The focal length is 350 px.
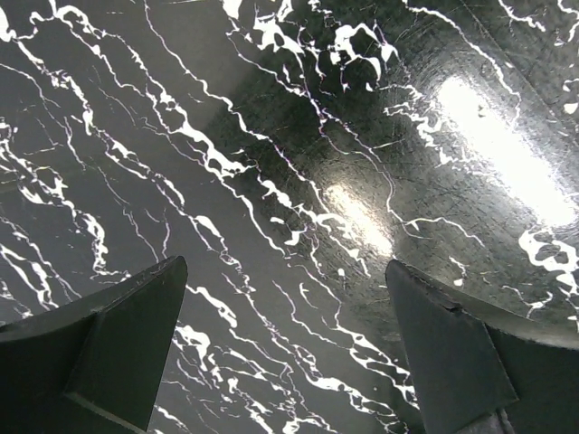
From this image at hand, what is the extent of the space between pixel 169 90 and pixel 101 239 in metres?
0.168

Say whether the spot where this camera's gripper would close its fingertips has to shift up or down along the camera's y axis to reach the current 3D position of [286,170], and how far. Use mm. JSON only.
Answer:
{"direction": "up", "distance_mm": 58}

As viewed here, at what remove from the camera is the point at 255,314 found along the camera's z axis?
33.1 cm

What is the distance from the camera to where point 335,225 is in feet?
0.920

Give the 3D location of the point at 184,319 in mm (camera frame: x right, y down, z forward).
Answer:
(-108, 101, 357)

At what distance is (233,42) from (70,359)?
0.783 ft

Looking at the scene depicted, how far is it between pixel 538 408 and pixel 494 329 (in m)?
0.018

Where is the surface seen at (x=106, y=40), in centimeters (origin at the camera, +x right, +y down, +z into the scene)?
(-14.6, -14.3, 27.6)

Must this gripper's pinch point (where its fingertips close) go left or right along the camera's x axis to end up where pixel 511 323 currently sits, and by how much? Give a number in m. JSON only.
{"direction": "right", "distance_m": 0.054}

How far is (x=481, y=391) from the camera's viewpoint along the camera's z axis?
7.7 cm

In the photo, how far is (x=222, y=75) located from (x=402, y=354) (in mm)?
274

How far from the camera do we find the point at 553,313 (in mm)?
260

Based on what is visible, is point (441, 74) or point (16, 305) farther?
point (16, 305)

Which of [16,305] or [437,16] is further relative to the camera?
[16,305]

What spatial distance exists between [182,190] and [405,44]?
0.206 m

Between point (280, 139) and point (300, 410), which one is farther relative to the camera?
point (300, 410)

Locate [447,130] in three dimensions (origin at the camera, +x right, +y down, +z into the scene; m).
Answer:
(0.106, -0.061, 0.237)

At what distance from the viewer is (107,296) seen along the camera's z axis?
9.8 cm

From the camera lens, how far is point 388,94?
23.8 centimetres

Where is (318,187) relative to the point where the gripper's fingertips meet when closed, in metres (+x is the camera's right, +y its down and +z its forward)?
(0.024, -0.045, 0.124)

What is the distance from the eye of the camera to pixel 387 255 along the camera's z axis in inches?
10.94

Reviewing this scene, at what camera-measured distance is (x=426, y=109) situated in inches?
9.28

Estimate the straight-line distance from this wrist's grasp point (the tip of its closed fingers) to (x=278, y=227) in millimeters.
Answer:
146

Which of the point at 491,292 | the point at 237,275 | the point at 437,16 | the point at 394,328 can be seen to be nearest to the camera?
the point at 437,16

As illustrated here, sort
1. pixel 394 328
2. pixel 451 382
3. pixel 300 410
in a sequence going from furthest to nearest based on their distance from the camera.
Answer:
pixel 300 410
pixel 394 328
pixel 451 382

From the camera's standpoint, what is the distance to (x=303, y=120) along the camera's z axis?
0.259m

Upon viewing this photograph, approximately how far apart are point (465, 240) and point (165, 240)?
256mm
